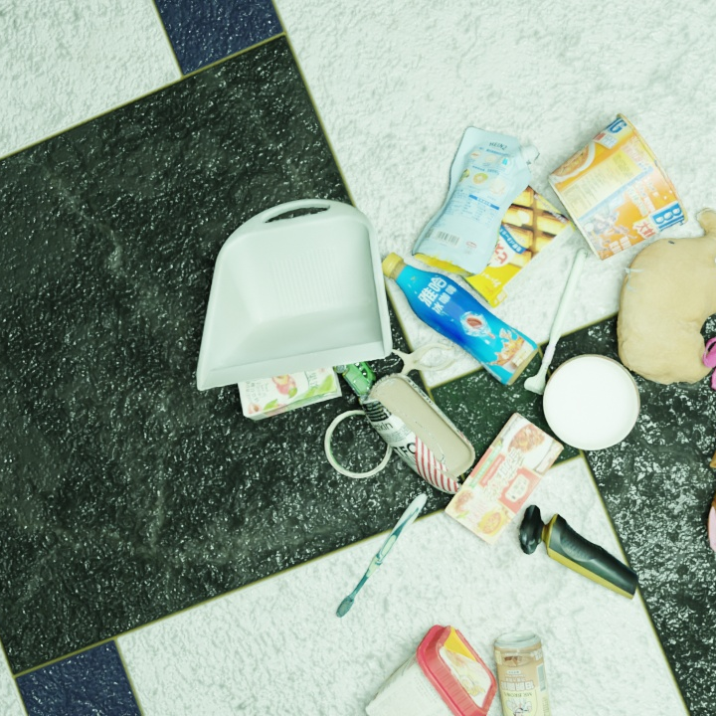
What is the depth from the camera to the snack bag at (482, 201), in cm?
112.3
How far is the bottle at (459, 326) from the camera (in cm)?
112.6
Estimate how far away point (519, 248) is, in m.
1.108
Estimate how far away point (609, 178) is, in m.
1.020
